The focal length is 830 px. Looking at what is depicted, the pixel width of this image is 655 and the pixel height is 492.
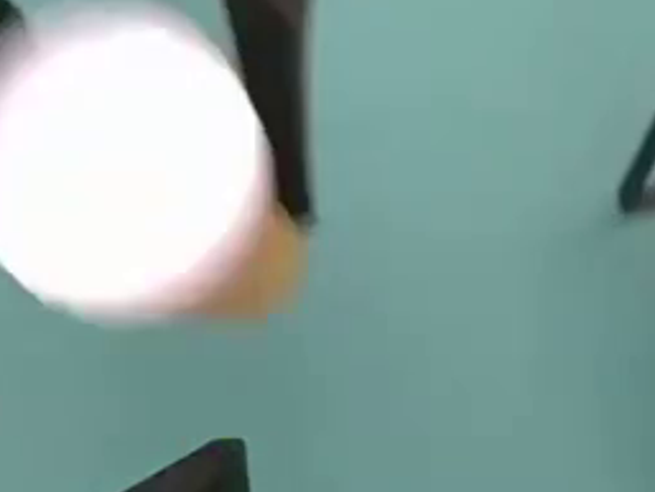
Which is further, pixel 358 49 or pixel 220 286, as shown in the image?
pixel 358 49

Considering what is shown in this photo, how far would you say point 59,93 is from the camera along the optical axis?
12.8 centimetres

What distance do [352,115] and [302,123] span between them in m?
0.231

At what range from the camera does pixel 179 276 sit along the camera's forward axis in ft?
0.394

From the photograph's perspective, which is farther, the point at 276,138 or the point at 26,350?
the point at 26,350

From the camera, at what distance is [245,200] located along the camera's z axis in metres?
0.121

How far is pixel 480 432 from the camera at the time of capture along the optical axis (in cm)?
30.9

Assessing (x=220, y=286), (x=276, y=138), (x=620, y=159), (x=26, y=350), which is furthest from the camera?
(x=620, y=159)

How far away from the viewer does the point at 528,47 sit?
0.391m

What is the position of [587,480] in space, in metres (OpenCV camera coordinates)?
(0.099, 0.089, 0.298)

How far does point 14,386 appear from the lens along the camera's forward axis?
1.076 feet

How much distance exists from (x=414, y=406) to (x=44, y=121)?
8.56 inches

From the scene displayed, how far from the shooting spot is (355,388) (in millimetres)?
320

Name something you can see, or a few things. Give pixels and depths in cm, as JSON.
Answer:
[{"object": "white cap", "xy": [115, 161], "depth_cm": 12.5}]

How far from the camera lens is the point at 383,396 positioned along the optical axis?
1.042ft

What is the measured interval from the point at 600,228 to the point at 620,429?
8.8 cm

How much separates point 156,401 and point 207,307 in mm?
204

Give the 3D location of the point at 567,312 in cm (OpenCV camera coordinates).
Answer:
(9.8, 2.7, 33.0)
